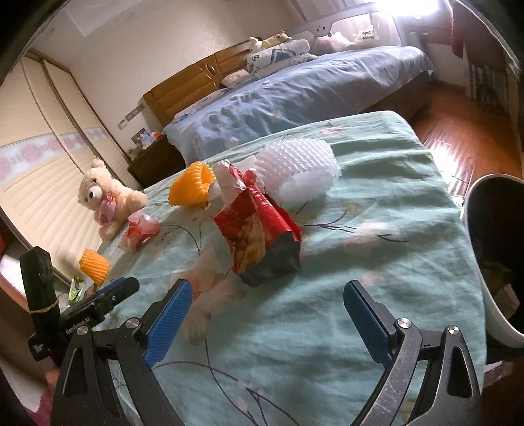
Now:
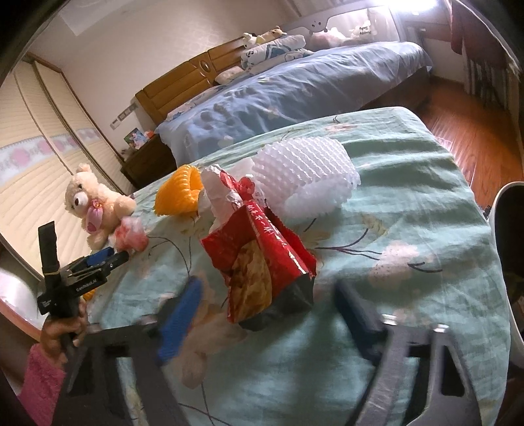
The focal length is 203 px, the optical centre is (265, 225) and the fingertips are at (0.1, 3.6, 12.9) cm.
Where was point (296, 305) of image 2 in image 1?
[286, 268]
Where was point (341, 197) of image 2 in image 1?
[326, 185]
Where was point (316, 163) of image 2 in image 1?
[304, 158]
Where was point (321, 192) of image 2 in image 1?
[308, 181]
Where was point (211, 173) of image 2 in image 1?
[222, 166]
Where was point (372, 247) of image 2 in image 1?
[349, 224]
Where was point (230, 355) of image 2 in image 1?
[230, 314]
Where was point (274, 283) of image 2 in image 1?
[266, 241]
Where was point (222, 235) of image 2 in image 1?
[229, 211]
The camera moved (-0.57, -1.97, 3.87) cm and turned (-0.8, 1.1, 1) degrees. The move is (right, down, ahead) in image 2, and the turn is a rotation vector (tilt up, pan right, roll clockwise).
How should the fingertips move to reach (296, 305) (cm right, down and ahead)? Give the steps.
Match in image 1: (286, 268)
Lens distortion: too large to triangulate
Depth ≈ 11.5 cm
Right of the camera ≈ 1.9 cm
Down from the camera ≈ 4.8 cm
Offset = (right, down, depth) - fingertips = (1.9, 4.8, 11.5) - (0.1, 3.6, 12.9) = (1.8, 1.2, -1.4) cm
Between the fingers? yes
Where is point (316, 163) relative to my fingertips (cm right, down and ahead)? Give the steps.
Match in image 1: (304, 158)
Lens distortion: small
With the camera's turn undone = (304, 158) rotated by (0.8, -1.1, -1) degrees = (299, 154)
Disparity in x = 299 - 316 = -17 px
Pixels from centre = 299 - 265 = 34 px
Depth = (focal length * move right - pixels from centre * move ahead) / disparity = (203 * (-0.57) - 34 * 3.87) / (-17) = (-115.71 - 131.58) / (-17) = -247.29 / (-17) = 14.5 cm
Right of the camera ≈ 3.9 cm
Down from the camera ≈ -4.7 cm
Offset = (right, down, depth) - fingertips = (3.9, -4.7, 14.5) - (0.1, 3.6, 12.9) = (3.8, -8.3, 1.6) cm
Between the fingers? no
